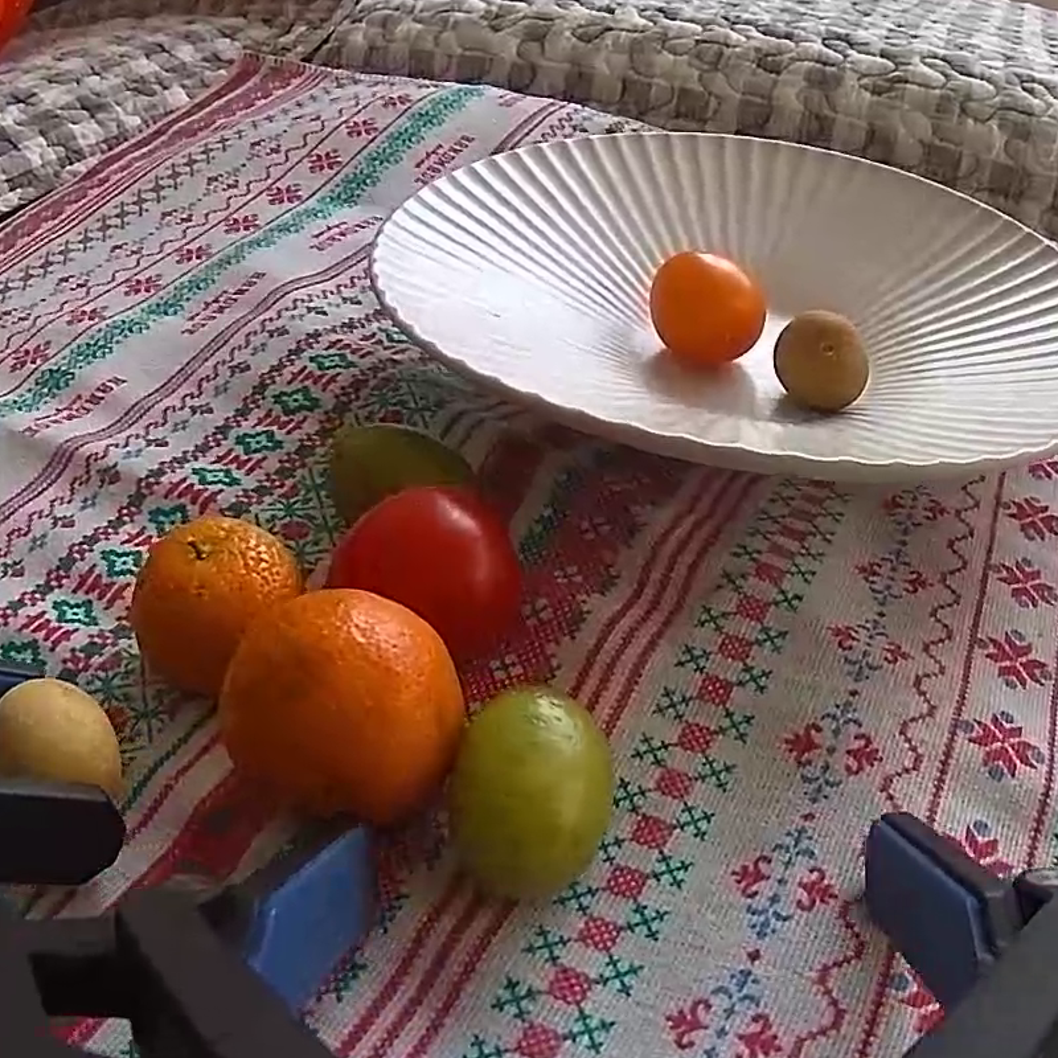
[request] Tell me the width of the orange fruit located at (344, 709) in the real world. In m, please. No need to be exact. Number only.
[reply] 0.04
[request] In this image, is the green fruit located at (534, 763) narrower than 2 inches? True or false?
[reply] True
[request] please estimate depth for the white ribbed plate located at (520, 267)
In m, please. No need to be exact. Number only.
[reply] 0.28
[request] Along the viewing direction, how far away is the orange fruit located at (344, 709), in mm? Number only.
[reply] 143
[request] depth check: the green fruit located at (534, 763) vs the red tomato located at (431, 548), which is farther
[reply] red tomato
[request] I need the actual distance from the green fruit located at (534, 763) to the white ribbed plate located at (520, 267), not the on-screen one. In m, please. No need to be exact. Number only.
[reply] 0.18
